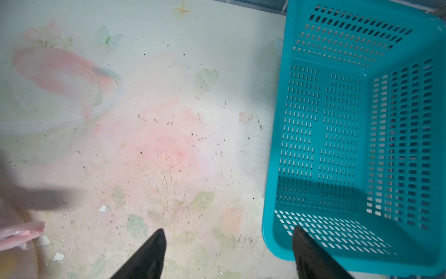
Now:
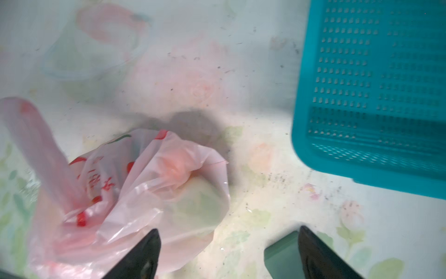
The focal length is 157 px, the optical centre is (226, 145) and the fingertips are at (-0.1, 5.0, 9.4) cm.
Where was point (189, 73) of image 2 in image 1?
[161, 137]
